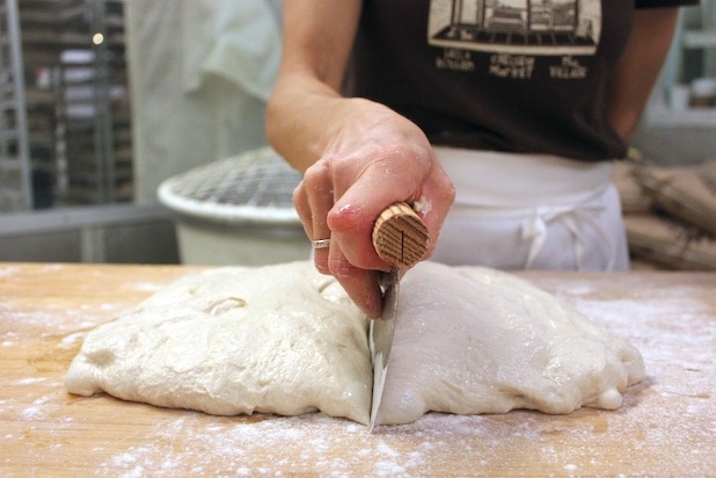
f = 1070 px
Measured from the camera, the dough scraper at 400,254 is 0.539 metres away.
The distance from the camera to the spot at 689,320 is 0.720 metres.
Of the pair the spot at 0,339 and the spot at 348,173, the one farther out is the spot at 0,339.
